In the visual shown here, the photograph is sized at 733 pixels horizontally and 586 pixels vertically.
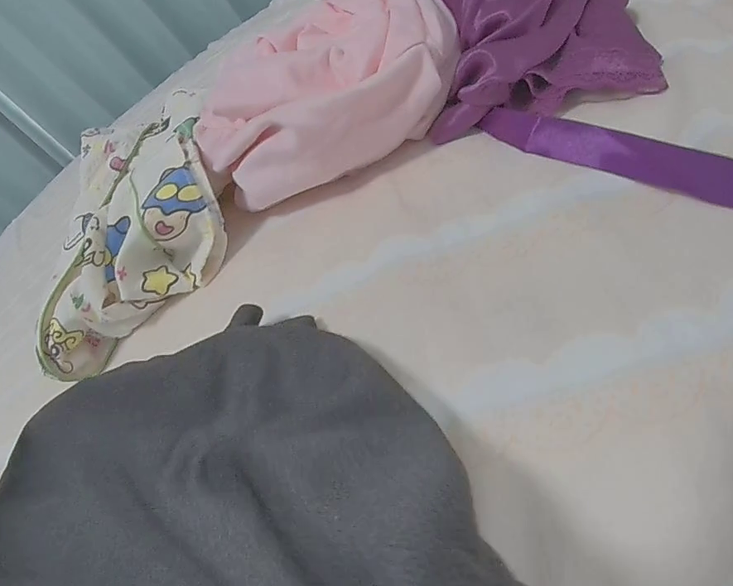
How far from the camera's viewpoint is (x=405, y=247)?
0.637 feet

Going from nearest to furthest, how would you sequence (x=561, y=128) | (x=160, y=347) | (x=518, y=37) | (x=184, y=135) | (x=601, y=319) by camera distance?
(x=601, y=319), (x=561, y=128), (x=518, y=37), (x=160, y=347), (x=184, y=135)

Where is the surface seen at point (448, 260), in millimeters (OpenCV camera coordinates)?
(33, -14, 177)

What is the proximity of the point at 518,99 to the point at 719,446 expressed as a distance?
181mm

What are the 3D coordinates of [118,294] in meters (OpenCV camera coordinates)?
(-0.153, -0.005, 0.247)

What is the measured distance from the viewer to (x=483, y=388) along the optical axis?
0.13 m

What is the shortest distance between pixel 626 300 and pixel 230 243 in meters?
0.22

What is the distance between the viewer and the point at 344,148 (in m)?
0.22

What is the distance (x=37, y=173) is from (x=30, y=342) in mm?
1609

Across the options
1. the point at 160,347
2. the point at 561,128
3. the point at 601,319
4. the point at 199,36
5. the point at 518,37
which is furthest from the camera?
the point at 199,36

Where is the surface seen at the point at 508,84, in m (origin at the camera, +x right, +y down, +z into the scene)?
(0.068, -0.103, 0.203)

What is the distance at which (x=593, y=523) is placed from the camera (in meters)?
0.09

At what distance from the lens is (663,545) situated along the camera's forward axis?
0.08 m

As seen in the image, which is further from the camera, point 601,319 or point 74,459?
point 74,459

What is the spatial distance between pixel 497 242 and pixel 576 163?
5.5 centimetres

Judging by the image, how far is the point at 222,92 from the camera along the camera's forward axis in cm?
23.2

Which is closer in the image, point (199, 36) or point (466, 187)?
point (466, 187)

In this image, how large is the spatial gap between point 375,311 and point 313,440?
2.32 inches

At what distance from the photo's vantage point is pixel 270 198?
249 millimetres

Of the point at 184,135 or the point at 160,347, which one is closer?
the point at 160,347

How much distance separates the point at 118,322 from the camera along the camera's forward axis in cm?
25.5

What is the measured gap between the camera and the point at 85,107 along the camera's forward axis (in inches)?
55.31
